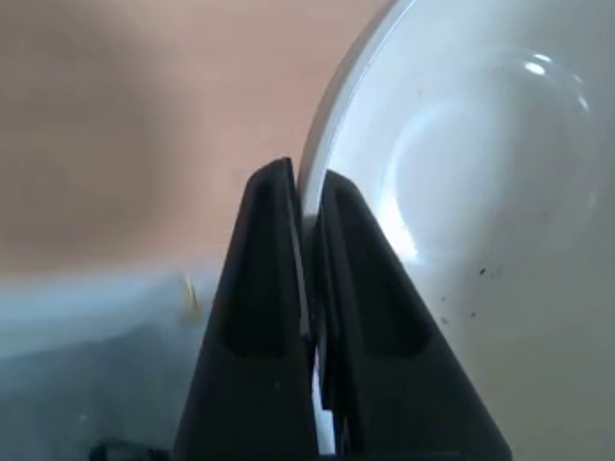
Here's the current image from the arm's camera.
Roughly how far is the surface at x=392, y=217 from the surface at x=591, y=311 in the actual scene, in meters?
about 0.066 meters

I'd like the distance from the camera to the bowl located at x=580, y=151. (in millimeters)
about 168 millimeters

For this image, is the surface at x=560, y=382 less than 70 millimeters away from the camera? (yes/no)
no

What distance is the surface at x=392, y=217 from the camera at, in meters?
about 0.159 meters

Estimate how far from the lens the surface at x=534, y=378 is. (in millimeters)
about 167 millimeters

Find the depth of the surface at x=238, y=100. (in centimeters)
about 31.0 centimeters

